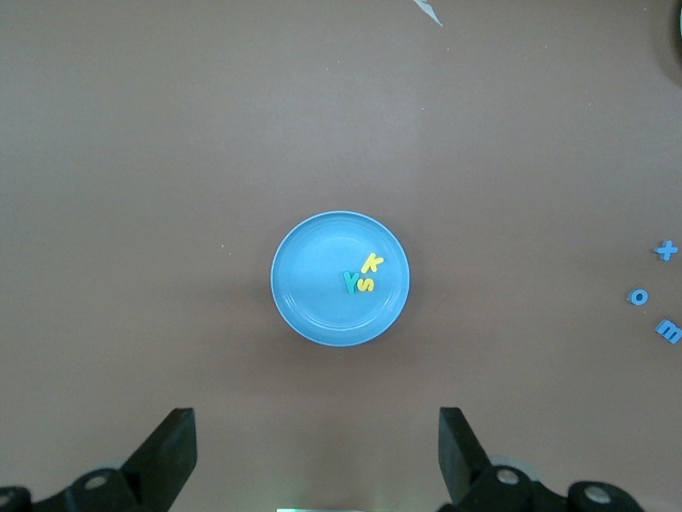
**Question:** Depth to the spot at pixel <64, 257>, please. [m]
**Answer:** 0.608 metres

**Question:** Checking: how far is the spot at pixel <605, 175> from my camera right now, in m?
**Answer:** 0.595 metres

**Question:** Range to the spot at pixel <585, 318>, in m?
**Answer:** 0.631 metres

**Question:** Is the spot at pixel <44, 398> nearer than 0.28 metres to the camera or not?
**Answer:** nope

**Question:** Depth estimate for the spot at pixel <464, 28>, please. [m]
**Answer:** 0.560 metres

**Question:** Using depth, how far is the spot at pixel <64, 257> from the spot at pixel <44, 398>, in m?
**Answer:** 0.232 metres

